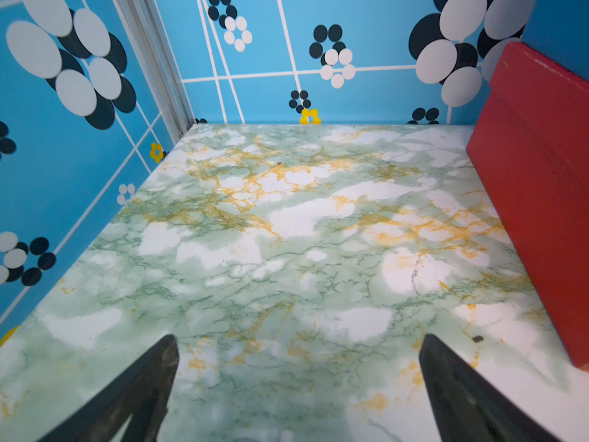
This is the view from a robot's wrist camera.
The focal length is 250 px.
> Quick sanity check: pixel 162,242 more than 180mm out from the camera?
Yes.
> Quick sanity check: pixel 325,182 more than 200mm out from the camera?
Yes.
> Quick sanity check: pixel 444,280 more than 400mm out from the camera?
No.
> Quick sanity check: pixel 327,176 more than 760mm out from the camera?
No.
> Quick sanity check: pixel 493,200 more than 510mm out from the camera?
No.
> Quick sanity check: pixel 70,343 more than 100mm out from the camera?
Yes.
